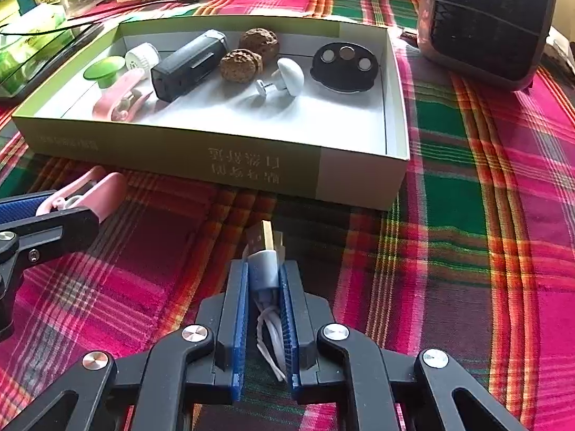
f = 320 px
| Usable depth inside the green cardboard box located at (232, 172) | 3.5 cm |
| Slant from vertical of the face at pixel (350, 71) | 59 degrees |
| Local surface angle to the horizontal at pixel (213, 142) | 87 degrees |
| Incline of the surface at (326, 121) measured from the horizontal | 2 degrees |
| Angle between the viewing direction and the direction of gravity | 35 degrees |
